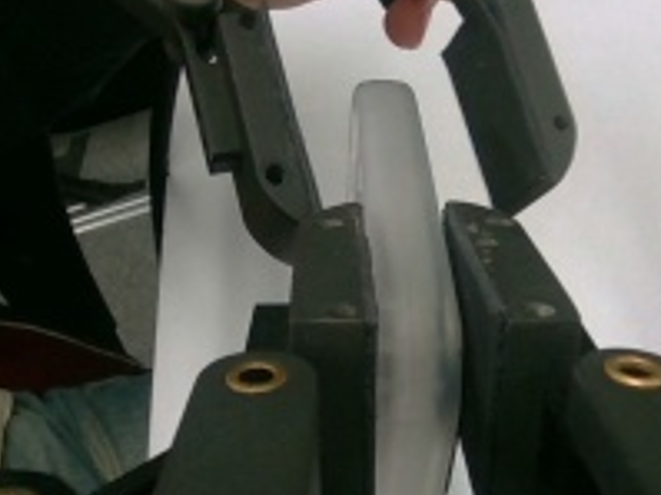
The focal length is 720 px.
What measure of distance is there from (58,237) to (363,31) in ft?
0.802

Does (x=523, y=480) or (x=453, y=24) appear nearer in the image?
(x=523, y=480)

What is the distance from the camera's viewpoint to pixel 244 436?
0.063 metres

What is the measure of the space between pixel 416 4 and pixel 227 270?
18.5cm

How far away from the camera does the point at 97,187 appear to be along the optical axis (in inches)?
55.53

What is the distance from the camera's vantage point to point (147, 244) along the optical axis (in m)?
1.287

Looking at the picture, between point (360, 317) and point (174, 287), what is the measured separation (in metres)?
0.285

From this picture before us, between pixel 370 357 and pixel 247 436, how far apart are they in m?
0.018

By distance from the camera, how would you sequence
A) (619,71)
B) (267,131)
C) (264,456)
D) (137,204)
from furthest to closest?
1. (137,204)
2. (619,71)
3. (267,131)
4. (264,456)

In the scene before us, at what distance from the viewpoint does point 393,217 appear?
10.5cm

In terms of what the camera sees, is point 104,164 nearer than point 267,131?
No

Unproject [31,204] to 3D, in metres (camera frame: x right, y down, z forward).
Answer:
(-0.190, -0.027, 0.467)

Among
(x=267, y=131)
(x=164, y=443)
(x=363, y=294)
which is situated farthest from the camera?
(x=164, y=443)

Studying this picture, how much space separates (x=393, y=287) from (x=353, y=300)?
1.3cm

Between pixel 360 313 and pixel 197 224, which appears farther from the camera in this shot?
pixel 197 224

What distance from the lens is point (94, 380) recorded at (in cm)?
43.2

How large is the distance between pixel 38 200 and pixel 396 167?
40.6 centimetres

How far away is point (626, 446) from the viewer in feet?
0.194

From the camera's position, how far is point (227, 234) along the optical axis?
0.361 metres

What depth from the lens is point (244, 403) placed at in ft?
0.222

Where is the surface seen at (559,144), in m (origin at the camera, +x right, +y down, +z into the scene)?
(0.040, -0.018, 0.124)

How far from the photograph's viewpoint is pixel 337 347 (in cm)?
7.6

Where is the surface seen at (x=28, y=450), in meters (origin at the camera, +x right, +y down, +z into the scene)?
(-0.140, 0.094, 0.334)
